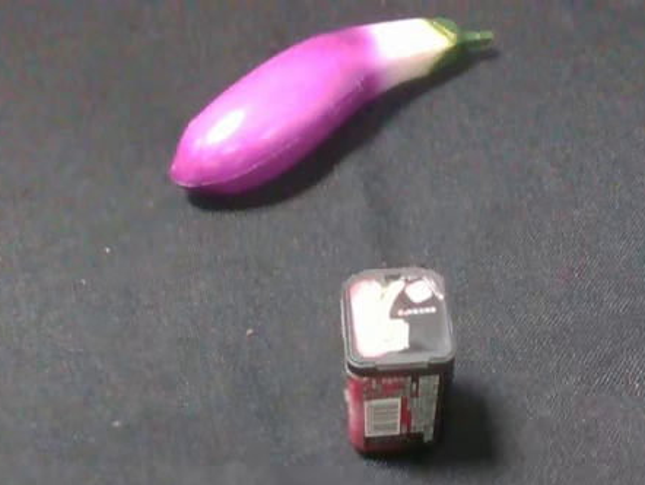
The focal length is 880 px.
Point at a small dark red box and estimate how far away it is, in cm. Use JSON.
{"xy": [396, 363], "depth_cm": 33.5}
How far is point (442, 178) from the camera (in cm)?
48.7
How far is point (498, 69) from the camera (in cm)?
53.2
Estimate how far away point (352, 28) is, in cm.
51.5
